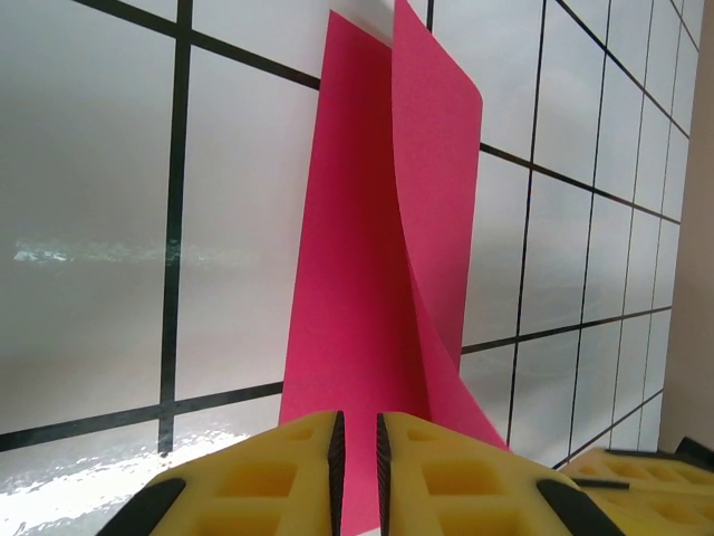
please estimate depth for point x=180, y=98
Reply in plain English. -> Around 11.5 centimetres.
please estimate depth for point x=60, y=77
Reply in plain English. -> Around 9.7 centimetres.
please estimate depth for point x=557, y=290
Reply in plain English. -> Around 28.9 centimetres.
please estimate depth for point x=293, y=69
Reply in plain English. -> Around 13.8 centimetres.
please estimate depth for point x=113, y=431
Reply in plain English. -> Around 11.0 centimetres.
please estimate depth for point x=253, y=335
Reply in plain English. -> Around 13.6 centimetres.
Give me the depth of point x=310, y=313. Reply in plain English. -> Depth: 15.0 centimetres.
how far apart point x=557, y=290 and point x=253, y=335
Reply in plain English. -> Estimated: 22.4 centimetres.
